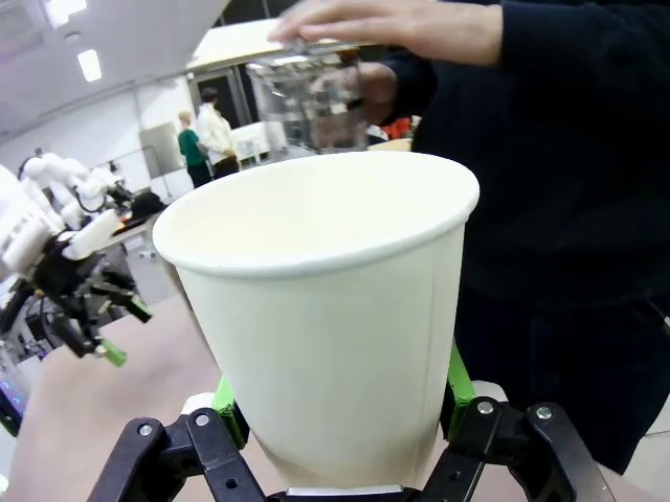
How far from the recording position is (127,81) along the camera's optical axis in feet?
15.884

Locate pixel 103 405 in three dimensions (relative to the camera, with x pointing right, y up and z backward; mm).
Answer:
(-356, -224, -480)

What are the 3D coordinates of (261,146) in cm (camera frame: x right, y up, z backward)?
(-100.6, 152.4, -496.9)

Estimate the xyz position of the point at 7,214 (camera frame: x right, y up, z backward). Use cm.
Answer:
(-40.8, 5.5, -34.6)

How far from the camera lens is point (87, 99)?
479.0 cm

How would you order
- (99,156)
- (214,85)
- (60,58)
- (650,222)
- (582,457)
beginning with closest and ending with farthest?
(582,457) < (650,222) < (60,58) < (99,156) < (214,85)

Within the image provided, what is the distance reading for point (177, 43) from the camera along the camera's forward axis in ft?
13.258

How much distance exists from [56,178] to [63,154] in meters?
4.264

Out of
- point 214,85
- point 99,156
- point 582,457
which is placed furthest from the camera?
point 214,85

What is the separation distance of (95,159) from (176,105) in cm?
161.5

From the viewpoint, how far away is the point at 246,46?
5.778 m

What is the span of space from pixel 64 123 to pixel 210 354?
6.212m

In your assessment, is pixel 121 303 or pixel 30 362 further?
pixel 30 362

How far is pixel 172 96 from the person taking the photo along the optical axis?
5.566 meters

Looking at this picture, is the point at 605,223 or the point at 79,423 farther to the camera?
the point at 79,423

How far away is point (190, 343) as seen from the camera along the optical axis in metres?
0.606

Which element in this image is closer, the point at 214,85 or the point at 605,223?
the point at 605,223

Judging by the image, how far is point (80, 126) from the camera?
4.826 metres

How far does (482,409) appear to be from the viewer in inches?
3.82

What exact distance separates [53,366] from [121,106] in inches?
235.02

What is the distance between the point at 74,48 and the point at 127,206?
2494 millimetres

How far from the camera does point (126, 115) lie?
17.102 ft

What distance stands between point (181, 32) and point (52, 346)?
12.432 feet
